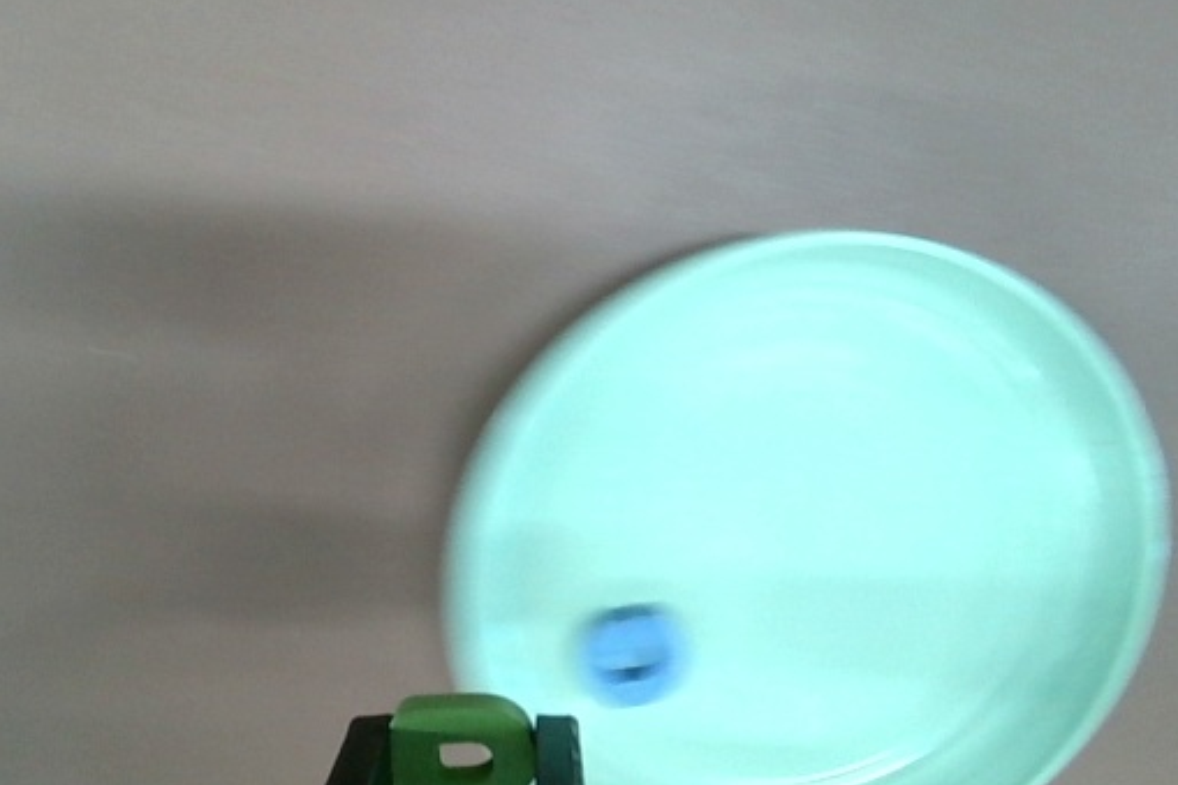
Q1. Give your best guess for how wide the small blue letter at column 630, row 658 is.
A1. 1.2 inches.

Q2. Say the depth of the small blue letter at column 630, row 658.
A2. 10.7 inches.

